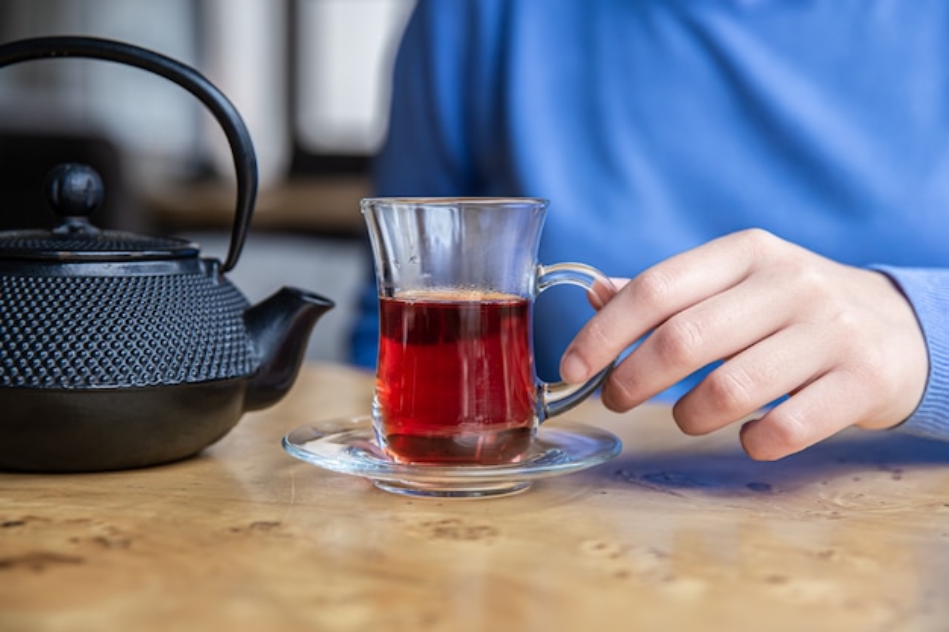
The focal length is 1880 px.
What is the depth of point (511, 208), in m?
0.637
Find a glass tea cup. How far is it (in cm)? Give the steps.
Pixel: (464, 328)
Edges: (461, 197), (467, 464)
Size in the image = sqrt((467 - 461)**2 + (464 - 197)**2) = 267 px
Physical size ~ 9.1 cm
Depth = focal length * physical size / size in the image = 1880 * 9.1 / 267 = 64.1 cm
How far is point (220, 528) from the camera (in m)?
0.581
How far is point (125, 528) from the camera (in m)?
0.580
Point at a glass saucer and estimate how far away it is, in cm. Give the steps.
Pixel: (447, 479)
Edges: (284, 449), (614, 455)
Size in the image = sqrt((614 - 284)**2 + (455 - 449)**2) = 330 px
Physical size ~ 11.3 cm
Depth = focal length * physical size / size in the image = 1880 * 11.3 / 330 = 64.4 cm
